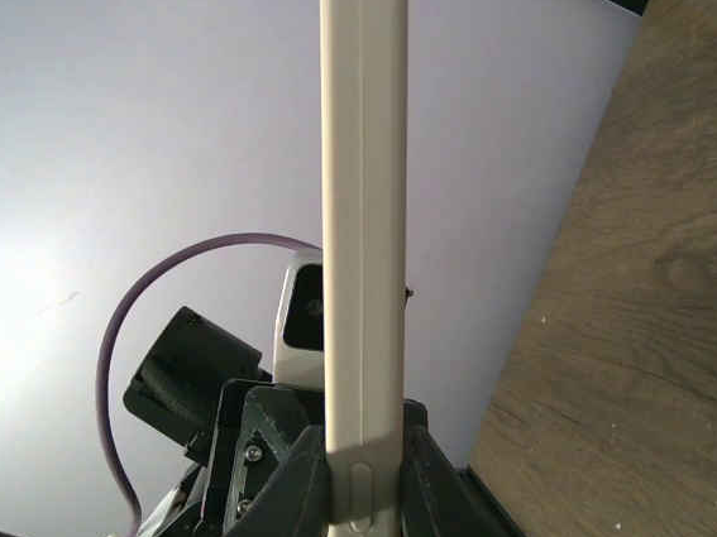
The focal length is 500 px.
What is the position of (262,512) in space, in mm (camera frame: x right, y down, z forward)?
(-12, 30, 60)

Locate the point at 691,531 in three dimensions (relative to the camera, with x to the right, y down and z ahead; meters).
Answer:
(0.213, 0.168, 0.310)

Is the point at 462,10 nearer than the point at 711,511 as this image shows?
No

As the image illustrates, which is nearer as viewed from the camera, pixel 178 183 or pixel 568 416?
pixel 568 416

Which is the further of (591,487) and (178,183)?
(178,183)

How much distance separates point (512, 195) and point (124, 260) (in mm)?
538

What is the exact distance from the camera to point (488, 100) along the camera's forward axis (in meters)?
0.697

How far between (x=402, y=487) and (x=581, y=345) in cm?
47.8

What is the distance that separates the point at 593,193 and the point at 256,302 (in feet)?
1.463

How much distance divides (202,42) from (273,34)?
0.303 ft

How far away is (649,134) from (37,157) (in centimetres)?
72.7

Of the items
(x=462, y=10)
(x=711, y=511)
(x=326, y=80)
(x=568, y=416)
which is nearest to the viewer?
(x=326, y=80)

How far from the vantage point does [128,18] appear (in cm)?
63.2

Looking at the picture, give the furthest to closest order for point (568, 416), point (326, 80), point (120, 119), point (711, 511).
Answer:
point (120, 119) > point (568, 416) > point (711, 511) > point (326, 80)

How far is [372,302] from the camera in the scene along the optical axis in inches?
2.88

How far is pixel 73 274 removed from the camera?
0.637 meters

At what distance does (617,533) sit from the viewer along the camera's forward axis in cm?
36.3

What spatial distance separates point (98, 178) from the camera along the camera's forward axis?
635mm

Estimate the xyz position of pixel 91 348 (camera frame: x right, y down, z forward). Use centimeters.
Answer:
(-35.3, 10.6, 64.5)

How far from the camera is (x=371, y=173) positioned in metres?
0.070

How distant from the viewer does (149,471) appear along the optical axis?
655 mm

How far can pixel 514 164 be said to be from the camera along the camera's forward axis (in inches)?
27.68

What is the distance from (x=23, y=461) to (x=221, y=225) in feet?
1.349
